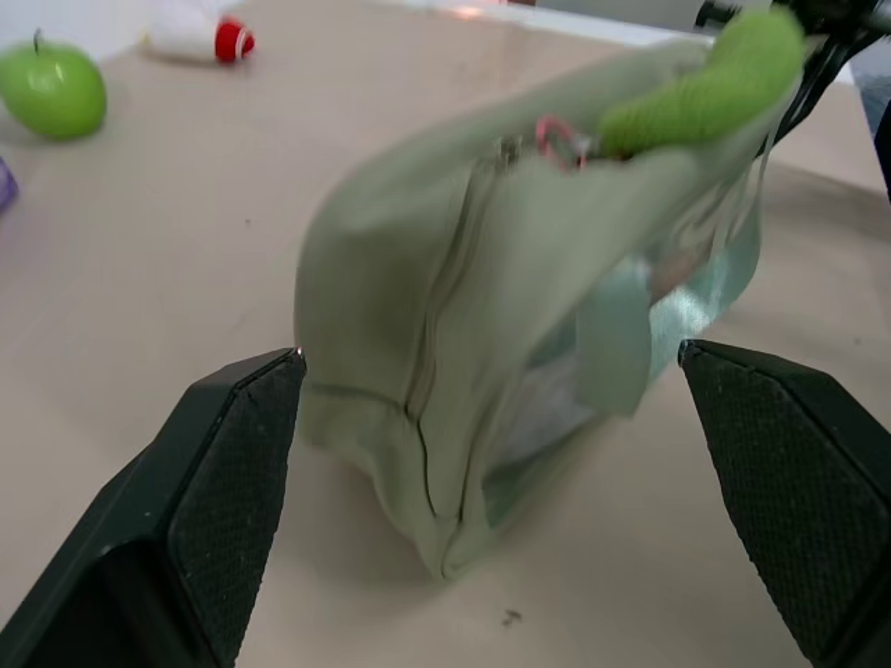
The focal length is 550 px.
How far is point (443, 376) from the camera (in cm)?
15.6
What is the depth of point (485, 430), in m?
0.156
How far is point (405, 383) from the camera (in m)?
0.167
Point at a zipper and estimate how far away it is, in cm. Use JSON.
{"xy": [493, 166], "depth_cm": 14.5}
